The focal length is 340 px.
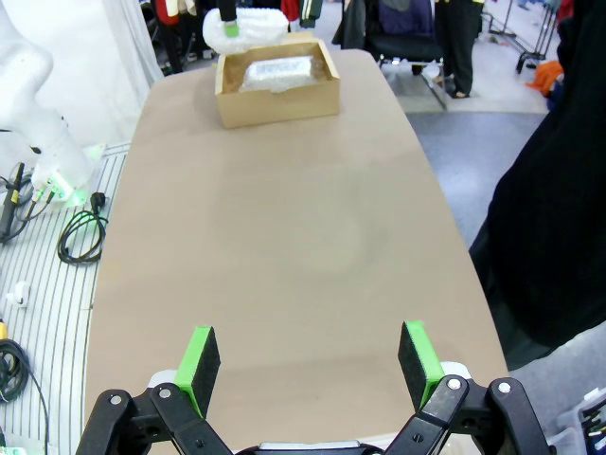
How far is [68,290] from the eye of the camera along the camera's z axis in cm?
64.0

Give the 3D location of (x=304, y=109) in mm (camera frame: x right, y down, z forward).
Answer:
(1, -252, 667)

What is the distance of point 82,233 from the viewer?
0.723m

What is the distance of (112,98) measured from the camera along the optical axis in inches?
65.62

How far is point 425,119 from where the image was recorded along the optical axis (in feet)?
6.744

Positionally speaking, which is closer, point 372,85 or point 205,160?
point 205,160

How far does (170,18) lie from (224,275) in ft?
5.646

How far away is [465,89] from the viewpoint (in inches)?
85.28

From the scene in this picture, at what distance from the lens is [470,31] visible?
6.055 feet

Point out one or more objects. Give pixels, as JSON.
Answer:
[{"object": "box", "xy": [277, 81]}]

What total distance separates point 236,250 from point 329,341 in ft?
0.648

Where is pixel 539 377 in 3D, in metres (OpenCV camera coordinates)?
(1.018, 0.617, 1.158)

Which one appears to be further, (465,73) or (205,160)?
(465,73)

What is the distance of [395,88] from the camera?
7.438ft

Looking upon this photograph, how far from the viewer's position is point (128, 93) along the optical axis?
1675mm

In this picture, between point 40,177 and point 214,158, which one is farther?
point 40,177

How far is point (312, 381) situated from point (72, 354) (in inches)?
19.99

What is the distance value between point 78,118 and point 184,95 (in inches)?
57.87
